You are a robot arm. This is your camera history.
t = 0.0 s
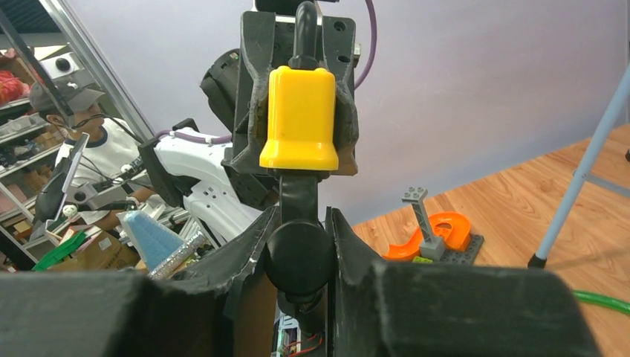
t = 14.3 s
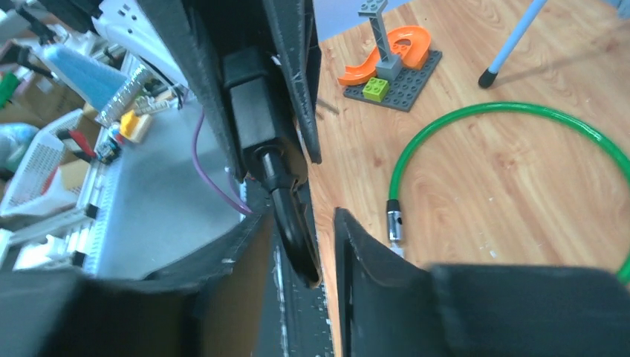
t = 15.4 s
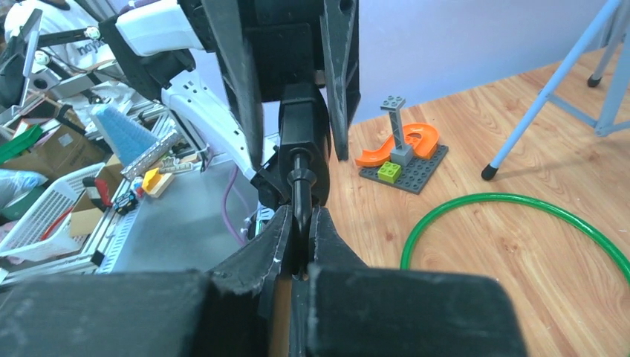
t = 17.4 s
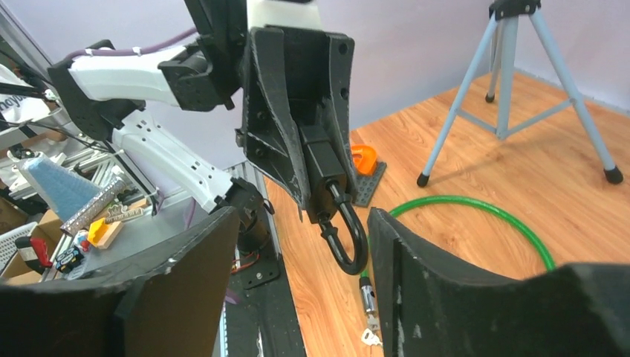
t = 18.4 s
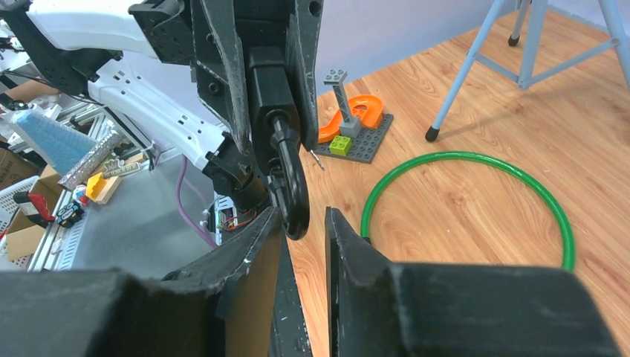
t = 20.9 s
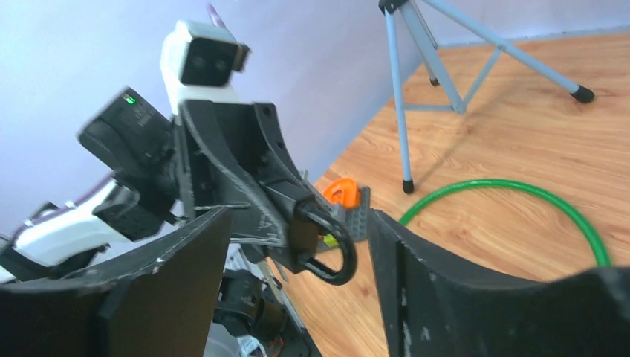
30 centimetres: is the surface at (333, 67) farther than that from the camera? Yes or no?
Yes.

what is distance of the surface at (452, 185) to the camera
52.5 centimetres.

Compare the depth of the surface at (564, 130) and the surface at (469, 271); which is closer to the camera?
The surface at (469, 271).

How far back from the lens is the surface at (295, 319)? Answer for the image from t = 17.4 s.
49.6 centimetres.

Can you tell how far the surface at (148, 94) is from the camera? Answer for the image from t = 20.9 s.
65.7 centimetres.

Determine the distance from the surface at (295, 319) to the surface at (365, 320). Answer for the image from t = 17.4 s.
11.0 centimetres.

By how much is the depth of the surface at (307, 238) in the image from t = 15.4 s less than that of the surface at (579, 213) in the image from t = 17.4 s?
38.4 centimetres.

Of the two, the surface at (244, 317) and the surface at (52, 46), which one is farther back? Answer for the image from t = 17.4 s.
The surface at (52, 46).

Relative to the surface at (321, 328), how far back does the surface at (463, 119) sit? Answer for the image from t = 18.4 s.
15.8 centimetres.

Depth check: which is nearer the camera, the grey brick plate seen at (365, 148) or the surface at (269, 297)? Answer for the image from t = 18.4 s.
The surface at (269, 297).

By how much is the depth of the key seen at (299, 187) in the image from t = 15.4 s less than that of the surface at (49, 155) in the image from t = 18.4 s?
66.7 centimetres.

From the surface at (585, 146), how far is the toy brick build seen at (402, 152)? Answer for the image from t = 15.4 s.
29.5 centimetres.

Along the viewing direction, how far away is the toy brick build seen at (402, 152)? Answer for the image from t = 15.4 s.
59.7 centimetres.

